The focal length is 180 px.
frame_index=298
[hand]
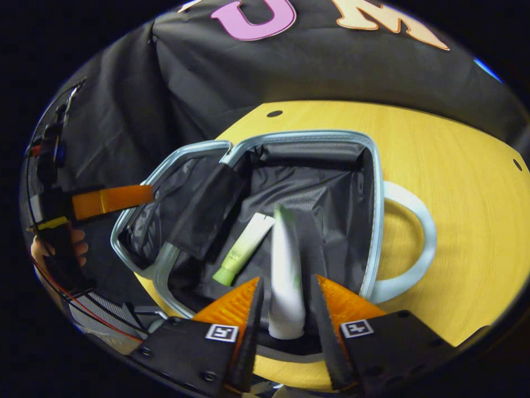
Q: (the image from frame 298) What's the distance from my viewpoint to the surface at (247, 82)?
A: It's roughly 53.0cm from the lens.
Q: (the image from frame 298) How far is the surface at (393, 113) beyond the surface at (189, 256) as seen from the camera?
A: 12.7cm, approximately.
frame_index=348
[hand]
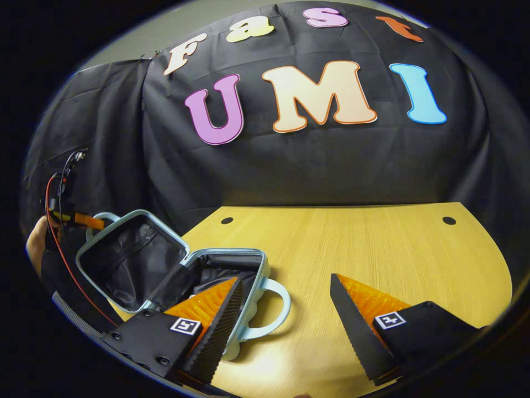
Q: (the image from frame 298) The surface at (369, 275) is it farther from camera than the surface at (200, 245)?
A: no
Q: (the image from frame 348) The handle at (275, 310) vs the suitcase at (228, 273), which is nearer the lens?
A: That would be the handle.
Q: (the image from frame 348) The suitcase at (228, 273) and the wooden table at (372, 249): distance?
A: Roughly 39.4cm in a straight line.
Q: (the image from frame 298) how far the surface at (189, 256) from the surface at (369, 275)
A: About 23.3cm.
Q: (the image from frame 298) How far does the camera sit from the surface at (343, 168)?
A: The camera is 26.0cm from the surface at (343, 168).
